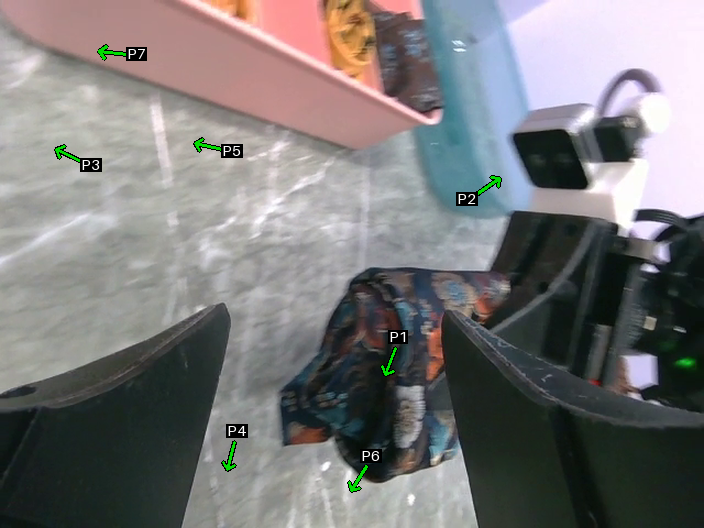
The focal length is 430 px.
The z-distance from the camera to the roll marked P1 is 0.17 meters.
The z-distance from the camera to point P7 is 0.23 meters.
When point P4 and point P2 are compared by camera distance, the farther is point P2.
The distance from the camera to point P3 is 0.22 meters.
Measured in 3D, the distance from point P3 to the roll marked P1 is 0.20 meters.
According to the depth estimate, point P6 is 0.31 meters from the camera.
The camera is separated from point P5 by 0.28 meters.
